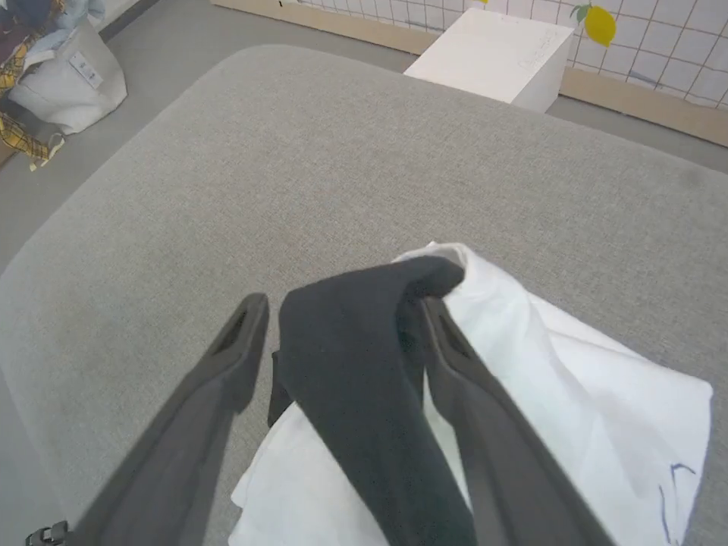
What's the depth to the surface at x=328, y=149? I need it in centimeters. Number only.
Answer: 34.5
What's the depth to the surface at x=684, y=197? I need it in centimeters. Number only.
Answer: 26.5
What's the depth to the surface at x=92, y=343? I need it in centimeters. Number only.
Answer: 29.8
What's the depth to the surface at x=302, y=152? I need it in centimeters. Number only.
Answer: 34.9
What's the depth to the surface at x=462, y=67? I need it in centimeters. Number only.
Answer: 70.2
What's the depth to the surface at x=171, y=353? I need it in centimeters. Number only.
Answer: 27.3
